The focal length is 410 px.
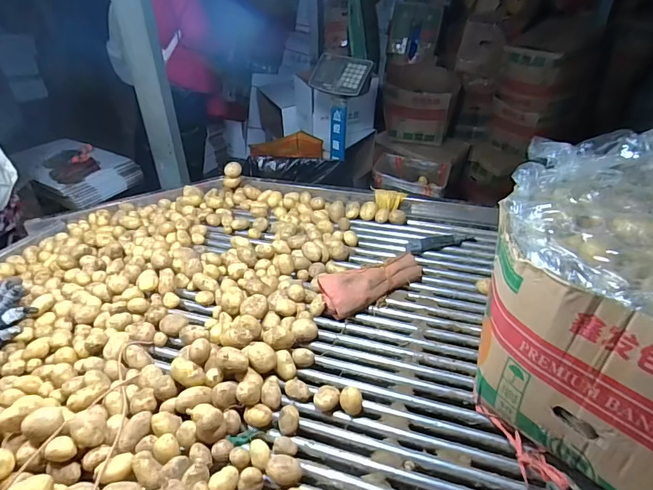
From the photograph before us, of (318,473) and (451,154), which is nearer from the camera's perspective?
(318,473)

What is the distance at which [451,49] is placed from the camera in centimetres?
233.9

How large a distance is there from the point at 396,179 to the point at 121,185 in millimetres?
1437

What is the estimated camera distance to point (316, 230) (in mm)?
1036

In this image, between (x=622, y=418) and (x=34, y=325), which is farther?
(x=34, y=325)

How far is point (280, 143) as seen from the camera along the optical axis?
209.5 centimetres

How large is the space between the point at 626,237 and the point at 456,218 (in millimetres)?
515

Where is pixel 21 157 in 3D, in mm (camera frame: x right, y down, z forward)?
(-1566, -448, 2127)

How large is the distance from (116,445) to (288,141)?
5.653ft

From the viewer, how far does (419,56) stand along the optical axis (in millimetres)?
2431

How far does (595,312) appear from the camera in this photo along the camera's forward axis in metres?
0.467

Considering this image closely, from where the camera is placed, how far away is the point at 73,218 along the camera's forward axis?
3.811ft

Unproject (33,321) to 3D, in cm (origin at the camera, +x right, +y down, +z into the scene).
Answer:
(-57.7, 15.1, 81.6)

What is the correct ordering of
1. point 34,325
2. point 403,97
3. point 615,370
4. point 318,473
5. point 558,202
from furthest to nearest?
point 403,97 > point 34,325 > point 558,202 > point 318,473 > point 615,370

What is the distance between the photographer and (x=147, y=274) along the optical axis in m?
0.910

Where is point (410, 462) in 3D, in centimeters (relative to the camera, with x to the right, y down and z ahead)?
(11.8, 30.5, 58.1)

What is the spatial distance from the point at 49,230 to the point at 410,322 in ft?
3.190

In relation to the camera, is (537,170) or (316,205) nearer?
(537,170)

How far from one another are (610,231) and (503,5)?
189.8 centimetres

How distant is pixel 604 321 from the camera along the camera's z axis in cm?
46.0

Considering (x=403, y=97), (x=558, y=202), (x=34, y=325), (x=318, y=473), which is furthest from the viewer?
(x=403, y=97)

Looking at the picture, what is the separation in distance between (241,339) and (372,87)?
6.295 ft

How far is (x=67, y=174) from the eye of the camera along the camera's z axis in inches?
81.47
